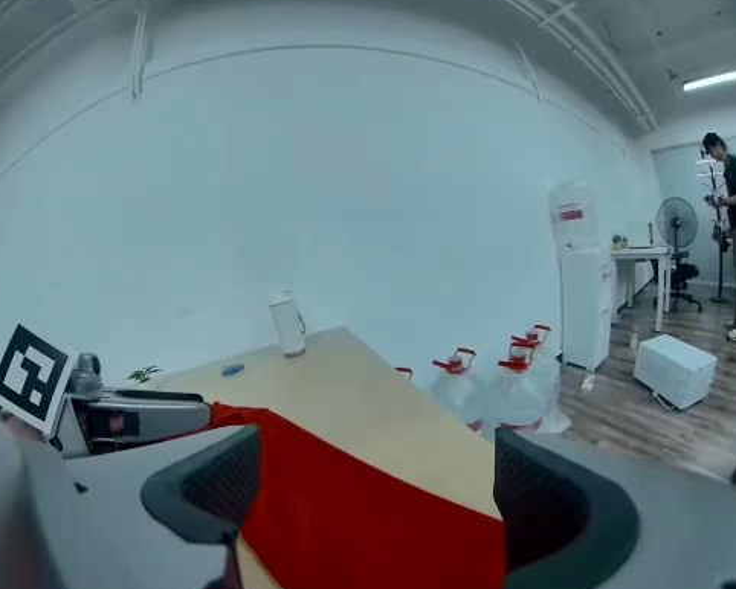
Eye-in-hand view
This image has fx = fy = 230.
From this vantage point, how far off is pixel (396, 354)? 101.9 cm
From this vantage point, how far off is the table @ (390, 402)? 33.3 cm
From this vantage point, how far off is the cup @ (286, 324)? 63.8 cm
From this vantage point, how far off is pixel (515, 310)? 125.5 cm
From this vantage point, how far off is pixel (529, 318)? 130.3 cm
